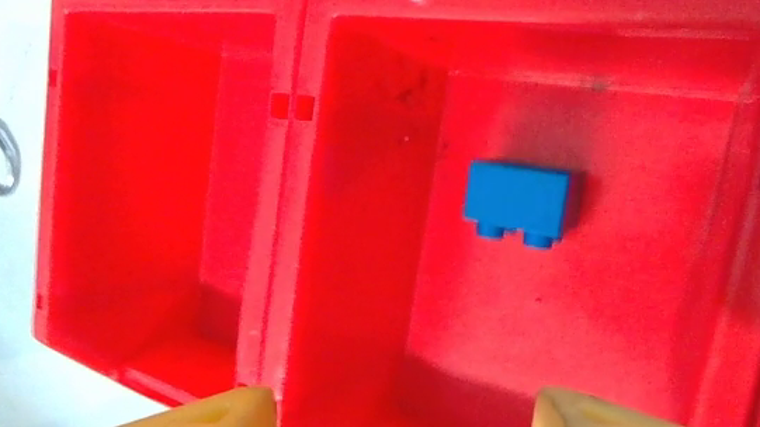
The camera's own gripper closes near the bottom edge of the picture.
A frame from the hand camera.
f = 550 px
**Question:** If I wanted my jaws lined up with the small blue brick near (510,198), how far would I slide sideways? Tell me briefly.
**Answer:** Maybe 0.034 meters to the right.

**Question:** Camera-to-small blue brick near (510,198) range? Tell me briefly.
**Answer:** Estimated at 0.179 meters.

